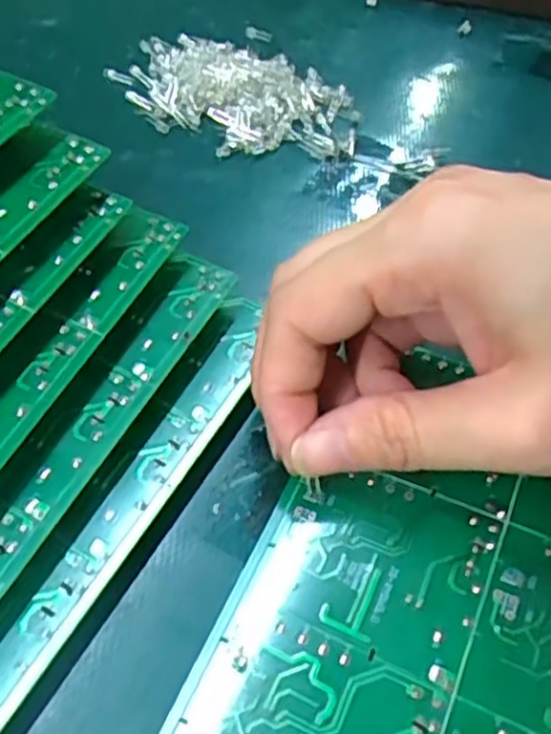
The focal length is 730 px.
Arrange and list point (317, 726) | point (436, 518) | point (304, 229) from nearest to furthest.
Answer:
point (317, 726)
point (436, 518)
point (304, 229)

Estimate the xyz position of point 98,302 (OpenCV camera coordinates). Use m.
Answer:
(-0.047, -0.017, 0.191)

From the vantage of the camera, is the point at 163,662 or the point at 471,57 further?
the point at 471,57

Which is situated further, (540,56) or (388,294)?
(540,56)

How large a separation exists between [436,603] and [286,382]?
0.207 ft

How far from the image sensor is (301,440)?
181 millimetres

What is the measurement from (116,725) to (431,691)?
0.07 metres

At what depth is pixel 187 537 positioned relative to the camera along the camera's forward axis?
0.19 meters

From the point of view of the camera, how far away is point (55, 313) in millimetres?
188

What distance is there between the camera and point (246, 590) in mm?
178

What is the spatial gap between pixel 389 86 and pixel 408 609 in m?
0.22

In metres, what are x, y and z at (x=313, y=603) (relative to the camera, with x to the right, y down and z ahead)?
(0.009, 0.056, 0.175)

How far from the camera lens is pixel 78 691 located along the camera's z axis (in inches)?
6.48

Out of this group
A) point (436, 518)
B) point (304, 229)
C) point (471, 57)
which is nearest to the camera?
point (436, 518)

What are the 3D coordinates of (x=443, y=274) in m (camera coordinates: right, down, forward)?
(0.035, -0.020, 0.157)

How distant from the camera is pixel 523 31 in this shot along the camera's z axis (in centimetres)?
32.7

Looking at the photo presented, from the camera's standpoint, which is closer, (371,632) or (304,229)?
(371,632)

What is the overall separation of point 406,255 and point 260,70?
168 millimetres

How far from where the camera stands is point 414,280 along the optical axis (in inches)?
6.29

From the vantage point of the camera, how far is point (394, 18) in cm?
32.8

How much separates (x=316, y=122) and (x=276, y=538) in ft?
0.56

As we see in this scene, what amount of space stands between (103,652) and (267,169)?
0.584 feet

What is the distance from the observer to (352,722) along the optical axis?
15.9cm
